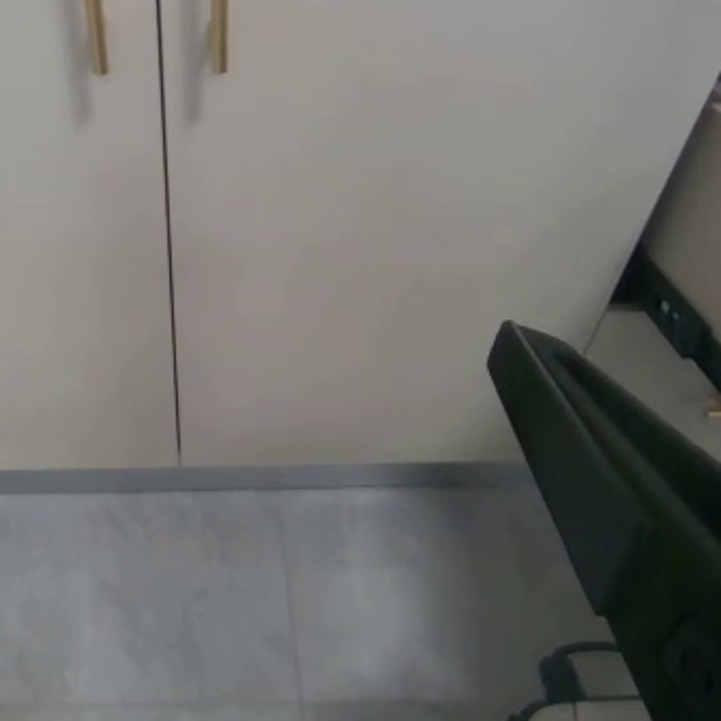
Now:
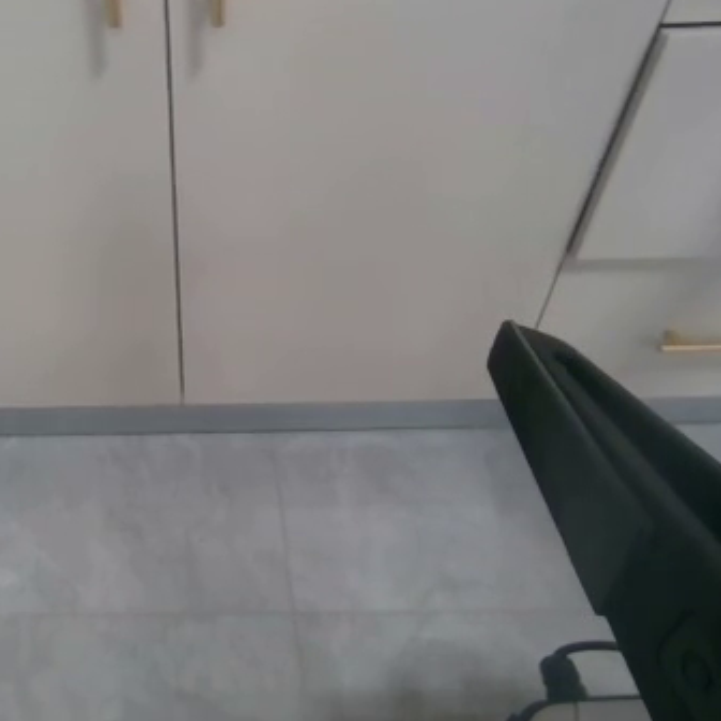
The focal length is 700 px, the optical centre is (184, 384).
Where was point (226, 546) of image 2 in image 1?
[227, 622]
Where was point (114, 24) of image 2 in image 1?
[99, 68]
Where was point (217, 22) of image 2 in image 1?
[219, 68]
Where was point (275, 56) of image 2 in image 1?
[284, 102]
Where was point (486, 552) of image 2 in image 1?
[511, 629]
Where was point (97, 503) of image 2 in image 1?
[87, 571]
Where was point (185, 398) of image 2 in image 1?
[183, 460]
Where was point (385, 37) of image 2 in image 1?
[409, 80]
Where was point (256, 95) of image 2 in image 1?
[261, 144]
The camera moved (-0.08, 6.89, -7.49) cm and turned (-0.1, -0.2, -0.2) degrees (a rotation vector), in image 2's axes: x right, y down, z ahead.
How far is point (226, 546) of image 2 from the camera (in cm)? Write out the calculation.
In image 1: (227, 622)
Lens distortion: small
With the camera's turn undone = (227, 622) rotated by (0.1, 0.2, 0.2) degrees = (229, 621)
Disparity in y = 621 − 546 = 75 px
Pixels from centre = 621 − 384 = 237 px
Depth = (focal length × move down − pixels from centre × move ahead) / disparity = (700 × 6.89 − 237 × (-7.49)) / 75 = (4823 − (-1775.13)) / 75 = 6598.13 / 75 = 88.0 cm
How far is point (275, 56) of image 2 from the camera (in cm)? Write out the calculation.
In image 1: (284, 102)
Lens distortion: small
With the camera's turn undone = (284, 102) rotated by (0.1, 0.2, 0.2) degrees = (288, 101)
Disparity in y = 101 − 56 = 45 px
Pixels from centre = 101 − 384 = -283 px
Depth = (focal length × move down − pixels from centre × move ahead) / disparity = (700 × 6.89 − (-283) × (-7.49)) / 45 = (4823 − 2119.67) / 45 = 2703.33 / 45 = 60.1 cm
